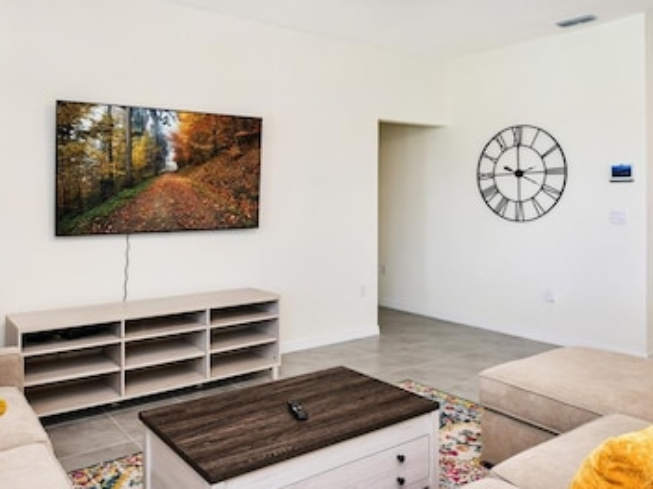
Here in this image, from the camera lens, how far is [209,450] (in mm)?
1994

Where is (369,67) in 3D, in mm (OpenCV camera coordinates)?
(379, -1620, 5204)

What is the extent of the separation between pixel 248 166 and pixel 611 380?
2748 mm

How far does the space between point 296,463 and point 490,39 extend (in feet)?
14.1

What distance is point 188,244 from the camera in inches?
164

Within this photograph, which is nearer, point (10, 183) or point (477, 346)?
point (10, 183)

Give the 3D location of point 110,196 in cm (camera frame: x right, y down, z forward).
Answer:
(-143, -32, 368)

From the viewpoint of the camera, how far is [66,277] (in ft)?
11.9

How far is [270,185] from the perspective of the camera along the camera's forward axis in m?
4.61

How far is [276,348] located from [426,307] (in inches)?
104

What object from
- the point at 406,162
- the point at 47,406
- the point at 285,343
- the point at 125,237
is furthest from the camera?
the point at 406,162

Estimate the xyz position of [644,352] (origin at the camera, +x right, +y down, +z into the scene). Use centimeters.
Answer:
(244, 81, 475)

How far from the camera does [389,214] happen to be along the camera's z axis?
674 cm

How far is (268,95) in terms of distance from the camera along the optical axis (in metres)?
4.53

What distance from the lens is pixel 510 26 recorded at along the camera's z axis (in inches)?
187

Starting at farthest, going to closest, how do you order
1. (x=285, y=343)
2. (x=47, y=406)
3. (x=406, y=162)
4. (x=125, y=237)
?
(x=406, y=162)
(x=285, y=343)
(x=125, y=237)
(x=47, y=406)

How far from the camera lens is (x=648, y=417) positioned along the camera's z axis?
7.70 ft

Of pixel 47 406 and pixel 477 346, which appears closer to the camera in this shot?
pixel 47 406

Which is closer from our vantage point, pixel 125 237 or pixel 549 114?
pixel 125 237

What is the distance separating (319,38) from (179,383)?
3.00m

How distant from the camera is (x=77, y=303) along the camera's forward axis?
3.68 meters

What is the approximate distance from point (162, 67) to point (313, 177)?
1.56 m

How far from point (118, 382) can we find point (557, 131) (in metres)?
4.07
